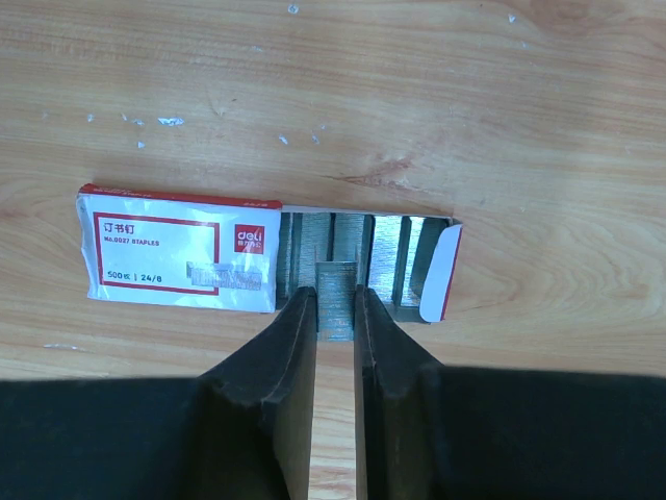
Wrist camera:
Between point (364, 29) and point (470, 221), what's closest to the camera?
A. point (470, 221) B. point (364, 29)
B. point (364, 29)
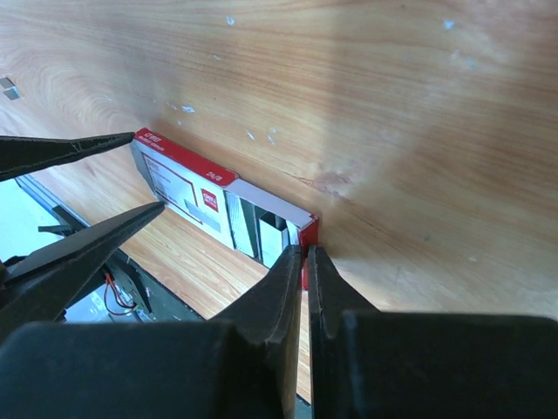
Between point (343, 170) and point (95, 25), what's closest to the camera?
A. point (95, 25) B. point (343, 170)
B. point (343, 170)
